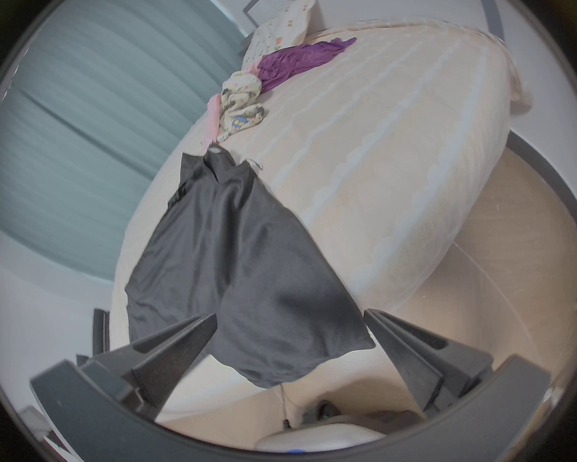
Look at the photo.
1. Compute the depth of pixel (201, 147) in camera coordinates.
Measured from the camera, pixel (201, 147) is 43.2 cm away.
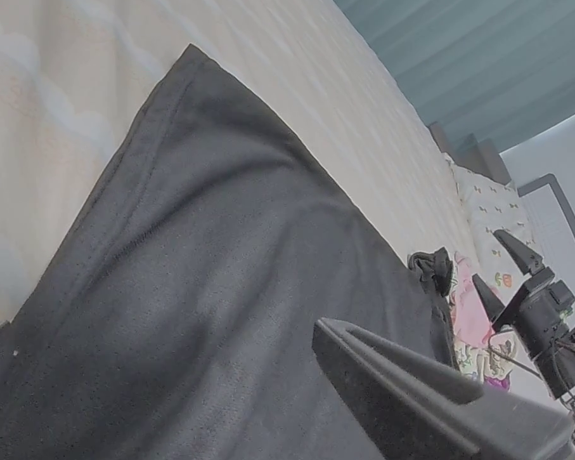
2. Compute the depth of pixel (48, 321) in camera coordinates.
Measured from the camera, pixel (48, 321) is 9.4 cm away.
